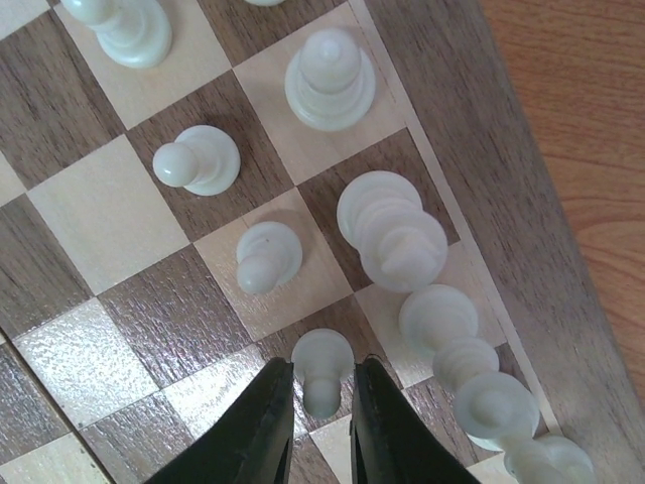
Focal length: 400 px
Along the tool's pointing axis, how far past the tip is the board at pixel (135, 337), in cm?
Still 1.1 cm.

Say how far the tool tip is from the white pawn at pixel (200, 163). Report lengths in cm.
Looks like 5.8 cm.

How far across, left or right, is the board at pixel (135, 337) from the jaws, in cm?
Estimate: 5.1 cm left.

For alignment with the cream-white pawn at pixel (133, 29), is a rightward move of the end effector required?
No.

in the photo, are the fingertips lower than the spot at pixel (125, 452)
No.

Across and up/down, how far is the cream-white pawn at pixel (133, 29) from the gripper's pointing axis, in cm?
It's 4.0 cm left and 7.6 cm up.

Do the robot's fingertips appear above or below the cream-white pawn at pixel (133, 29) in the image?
In the image, the robot's fingertips are below the cream-white pawn at pixel (133, 29).

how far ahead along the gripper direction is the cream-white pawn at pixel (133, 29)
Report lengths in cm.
It's 1.8 cm.

